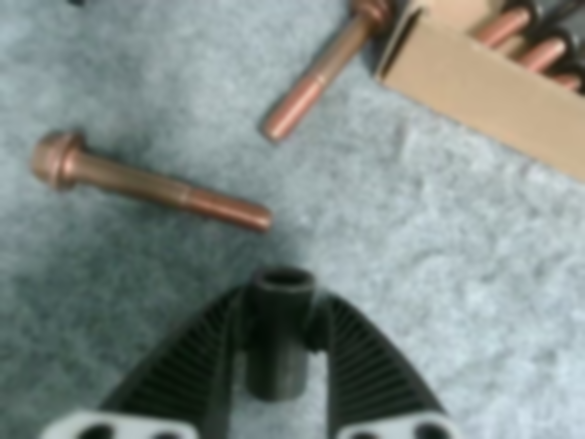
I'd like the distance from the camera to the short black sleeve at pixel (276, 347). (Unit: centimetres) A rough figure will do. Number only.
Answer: 11
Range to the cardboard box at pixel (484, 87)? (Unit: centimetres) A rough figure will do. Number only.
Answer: 14
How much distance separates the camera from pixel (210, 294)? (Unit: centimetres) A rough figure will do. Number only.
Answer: 13
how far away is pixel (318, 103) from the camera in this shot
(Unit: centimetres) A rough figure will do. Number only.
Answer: 16
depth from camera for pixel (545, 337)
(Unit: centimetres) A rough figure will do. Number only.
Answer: 15
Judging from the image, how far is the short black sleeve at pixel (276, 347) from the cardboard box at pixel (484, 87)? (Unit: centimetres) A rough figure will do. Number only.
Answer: 11
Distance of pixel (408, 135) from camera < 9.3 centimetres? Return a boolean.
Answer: False
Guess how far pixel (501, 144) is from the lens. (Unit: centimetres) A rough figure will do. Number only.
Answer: 17
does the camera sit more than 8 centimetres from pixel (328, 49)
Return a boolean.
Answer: True
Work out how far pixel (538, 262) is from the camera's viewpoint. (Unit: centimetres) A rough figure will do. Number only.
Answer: 16
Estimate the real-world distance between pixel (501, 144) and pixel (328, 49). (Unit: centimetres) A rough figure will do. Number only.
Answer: 8
